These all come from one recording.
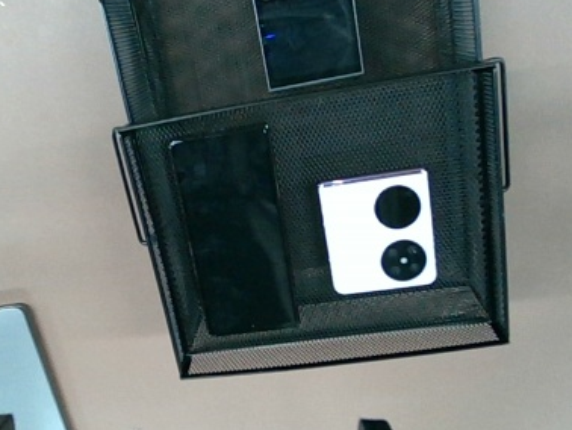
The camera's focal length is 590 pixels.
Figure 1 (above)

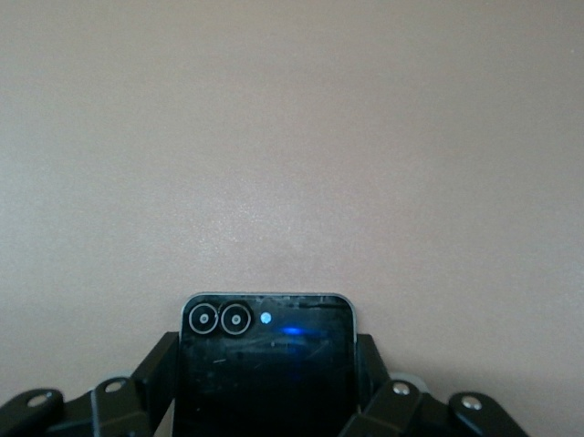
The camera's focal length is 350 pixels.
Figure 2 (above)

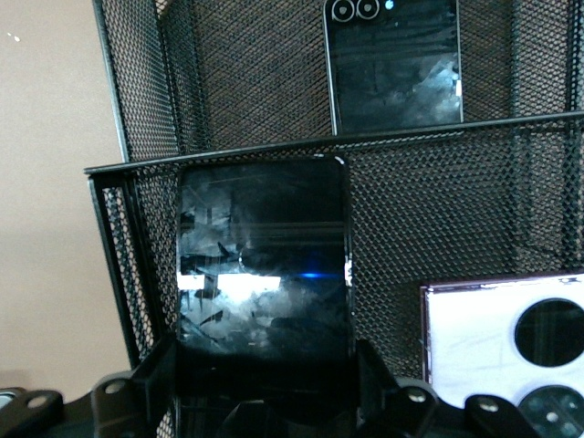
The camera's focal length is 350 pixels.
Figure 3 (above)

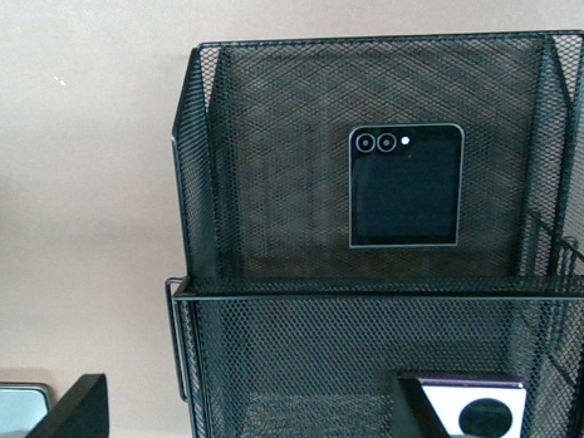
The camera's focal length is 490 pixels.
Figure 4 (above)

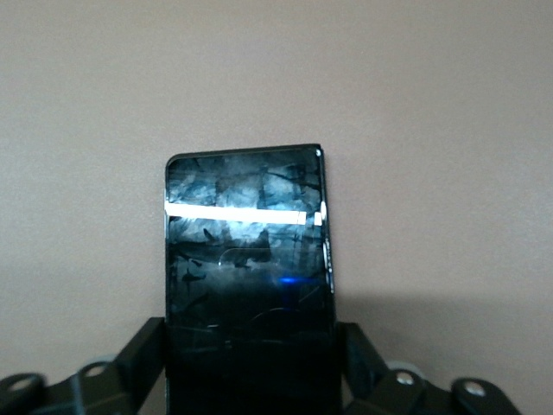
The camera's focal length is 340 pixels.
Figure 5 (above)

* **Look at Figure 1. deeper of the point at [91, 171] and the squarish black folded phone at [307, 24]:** The point at [91, 171].
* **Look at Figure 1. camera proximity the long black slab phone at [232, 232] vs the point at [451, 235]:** The long black slab phone at [232, 232].
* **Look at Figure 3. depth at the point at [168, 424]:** 0.16 metres.
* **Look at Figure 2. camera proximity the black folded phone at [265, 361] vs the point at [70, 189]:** The black folded phone at [265, 361].
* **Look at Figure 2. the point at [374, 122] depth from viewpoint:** 0.18 metres.
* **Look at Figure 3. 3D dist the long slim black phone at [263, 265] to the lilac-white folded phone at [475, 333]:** 0.10 metres.
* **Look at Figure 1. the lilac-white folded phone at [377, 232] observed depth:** 0.42 metres.
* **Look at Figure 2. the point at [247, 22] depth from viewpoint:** 0.21 metres.
